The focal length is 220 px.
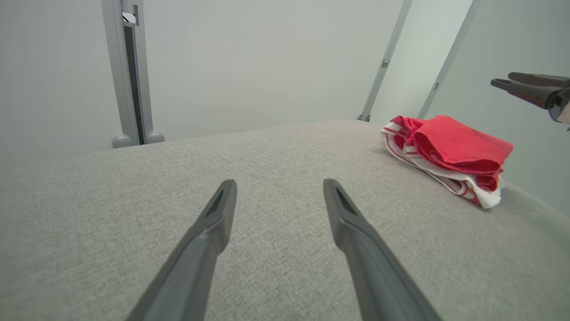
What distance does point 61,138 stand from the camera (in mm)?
416

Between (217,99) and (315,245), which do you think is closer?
(315,245)

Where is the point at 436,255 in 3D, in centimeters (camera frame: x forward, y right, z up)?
(17.9, 12.8, -7.0)

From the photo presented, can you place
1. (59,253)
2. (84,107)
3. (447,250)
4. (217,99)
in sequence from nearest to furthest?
1. (59,253)
2. (447,250)
3. (84,107)
4. (217,99)

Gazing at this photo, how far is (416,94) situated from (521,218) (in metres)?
0.982

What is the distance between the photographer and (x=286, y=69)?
0.692 meters

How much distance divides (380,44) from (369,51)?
0.083 metres

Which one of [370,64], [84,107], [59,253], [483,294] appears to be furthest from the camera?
[370,64]

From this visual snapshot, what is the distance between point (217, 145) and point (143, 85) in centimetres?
33.1

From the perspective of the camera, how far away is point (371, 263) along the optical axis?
66 mm

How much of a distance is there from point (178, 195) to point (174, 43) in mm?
443

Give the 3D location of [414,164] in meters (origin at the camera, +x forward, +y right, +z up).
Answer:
(0.316, 0.190, 0.012)

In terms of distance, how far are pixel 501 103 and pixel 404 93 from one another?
0.401 metres

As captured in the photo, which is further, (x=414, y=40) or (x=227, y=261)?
(x=414, y=40)

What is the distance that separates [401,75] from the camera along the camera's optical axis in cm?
109.2

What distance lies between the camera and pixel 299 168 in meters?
0.257

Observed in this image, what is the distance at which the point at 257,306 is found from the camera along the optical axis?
116mm

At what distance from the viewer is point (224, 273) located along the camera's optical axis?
12.8cm

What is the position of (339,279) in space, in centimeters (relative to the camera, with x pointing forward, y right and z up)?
(13.9, 3.5, -6.9)

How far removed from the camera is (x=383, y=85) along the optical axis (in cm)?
108.9

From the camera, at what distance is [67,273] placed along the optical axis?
0.360 ft

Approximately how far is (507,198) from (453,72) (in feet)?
2.903

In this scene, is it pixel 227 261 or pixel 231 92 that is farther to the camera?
pixel 231 92
